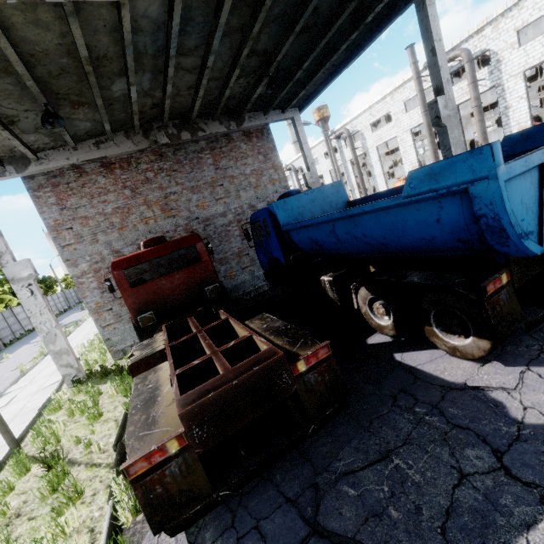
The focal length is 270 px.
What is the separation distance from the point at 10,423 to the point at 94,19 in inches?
458

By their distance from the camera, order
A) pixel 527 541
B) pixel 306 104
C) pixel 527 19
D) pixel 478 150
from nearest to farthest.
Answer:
1. pixel 527 541
2. pixel 478 150
3. pixel 306 104
4. pixel 527 19

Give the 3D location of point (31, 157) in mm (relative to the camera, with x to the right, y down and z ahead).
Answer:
(-8063, -3826, 9102)

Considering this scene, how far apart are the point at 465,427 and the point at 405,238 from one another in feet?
9.77

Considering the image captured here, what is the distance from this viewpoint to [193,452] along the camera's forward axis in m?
3.12

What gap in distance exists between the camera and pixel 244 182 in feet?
43.8

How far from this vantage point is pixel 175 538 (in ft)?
11.1

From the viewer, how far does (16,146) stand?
820 cm

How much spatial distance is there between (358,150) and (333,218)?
3210cm

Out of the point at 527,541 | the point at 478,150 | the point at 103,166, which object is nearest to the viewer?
the point at 527,541

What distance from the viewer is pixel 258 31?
772cm

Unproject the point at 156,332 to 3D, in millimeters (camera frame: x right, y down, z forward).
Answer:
(-3330, 1757, 7863)

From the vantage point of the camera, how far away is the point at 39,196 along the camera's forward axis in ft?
33.3

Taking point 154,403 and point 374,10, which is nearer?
point 154,403

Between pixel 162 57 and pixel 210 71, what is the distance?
67.9 inches

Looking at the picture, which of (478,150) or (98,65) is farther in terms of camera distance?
(98,65)

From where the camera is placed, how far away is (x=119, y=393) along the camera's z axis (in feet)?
24.4

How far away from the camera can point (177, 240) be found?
339 inches

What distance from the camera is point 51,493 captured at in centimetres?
492

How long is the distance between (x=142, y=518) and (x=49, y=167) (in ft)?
36.3

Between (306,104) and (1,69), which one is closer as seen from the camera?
(1,69)

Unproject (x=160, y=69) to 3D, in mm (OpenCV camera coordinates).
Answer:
(-3316, -6015, 8070)

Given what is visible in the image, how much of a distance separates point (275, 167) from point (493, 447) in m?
13.4
